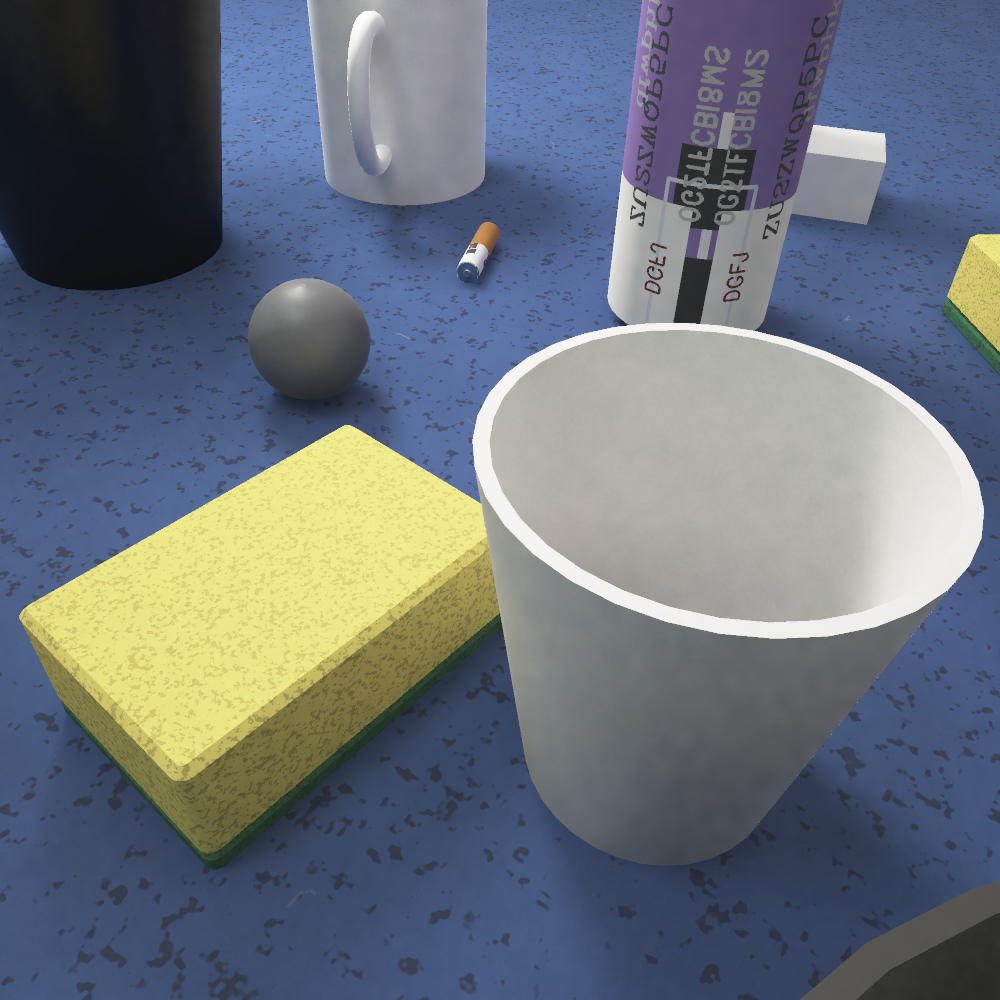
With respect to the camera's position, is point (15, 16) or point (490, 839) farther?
point (15, 16)

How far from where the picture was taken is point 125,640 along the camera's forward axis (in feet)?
0.620

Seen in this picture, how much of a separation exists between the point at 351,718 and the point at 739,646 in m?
0.107

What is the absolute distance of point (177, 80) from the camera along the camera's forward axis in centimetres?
34.1

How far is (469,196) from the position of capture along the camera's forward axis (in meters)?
0.470

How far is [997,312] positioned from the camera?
1.142ft

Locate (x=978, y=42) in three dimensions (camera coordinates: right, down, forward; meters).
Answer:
(0.406, -0.389, 0.747)

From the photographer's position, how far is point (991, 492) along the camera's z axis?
29.4cm

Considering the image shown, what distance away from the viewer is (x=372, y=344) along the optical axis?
355mm

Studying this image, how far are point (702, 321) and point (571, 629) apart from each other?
0.234 metres

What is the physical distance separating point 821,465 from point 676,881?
0.312ft

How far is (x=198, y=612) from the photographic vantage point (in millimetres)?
195

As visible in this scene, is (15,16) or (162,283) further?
(162,283)

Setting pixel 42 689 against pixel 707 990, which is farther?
pixel 42 689

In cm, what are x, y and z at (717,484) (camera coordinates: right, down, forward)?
(5.1, -0.4, 20.5)

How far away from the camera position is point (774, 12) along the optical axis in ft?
0.896

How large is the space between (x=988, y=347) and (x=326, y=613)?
297 millimetres
